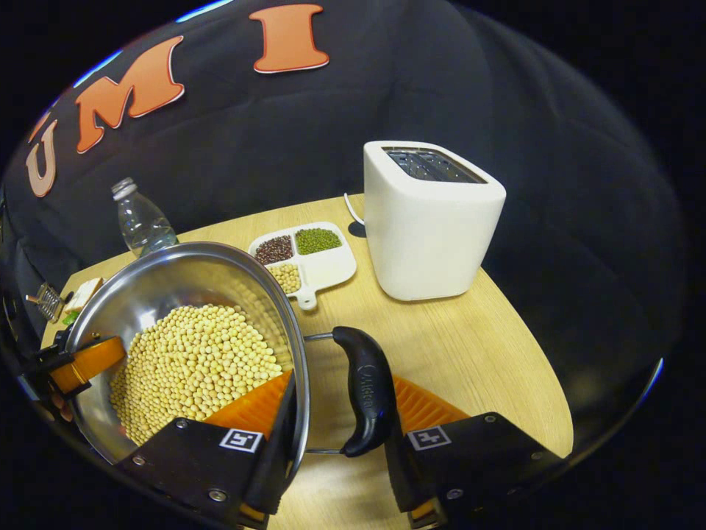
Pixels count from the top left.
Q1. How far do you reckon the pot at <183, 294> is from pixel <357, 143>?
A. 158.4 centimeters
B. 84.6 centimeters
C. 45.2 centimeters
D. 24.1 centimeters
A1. C. 45.2 centimeters

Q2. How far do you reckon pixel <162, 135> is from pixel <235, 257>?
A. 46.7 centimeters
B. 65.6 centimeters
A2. A. 46.7 centimeters

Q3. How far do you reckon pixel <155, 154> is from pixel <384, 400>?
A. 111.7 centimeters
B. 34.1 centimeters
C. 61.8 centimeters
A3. C. 61.8 centimeters

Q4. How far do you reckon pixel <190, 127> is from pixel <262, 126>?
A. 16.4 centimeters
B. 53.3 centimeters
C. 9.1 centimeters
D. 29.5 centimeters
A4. A. 16.4 centimeters

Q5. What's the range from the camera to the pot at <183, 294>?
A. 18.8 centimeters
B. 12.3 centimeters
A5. A. 18.8 centimeters

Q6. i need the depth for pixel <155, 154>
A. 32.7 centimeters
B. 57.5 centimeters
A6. A. 32.7 centimeters

